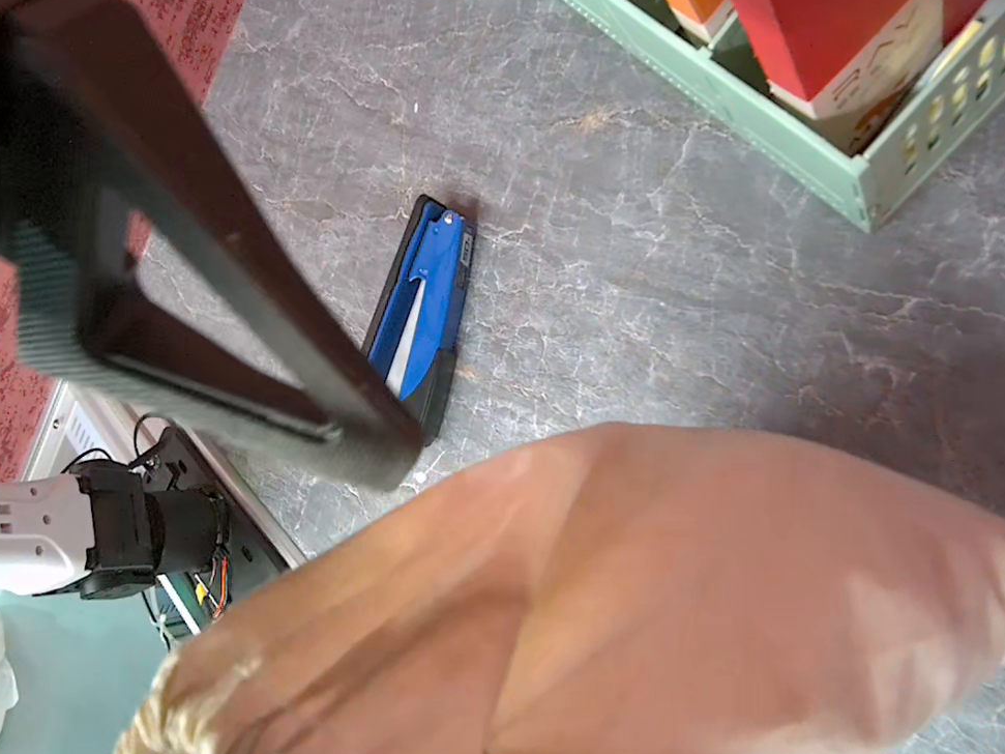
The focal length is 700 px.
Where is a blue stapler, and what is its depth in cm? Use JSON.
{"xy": [415, 326], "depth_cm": 46.6}
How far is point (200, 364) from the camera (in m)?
0.128
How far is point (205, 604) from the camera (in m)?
0.587
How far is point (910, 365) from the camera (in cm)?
32.4
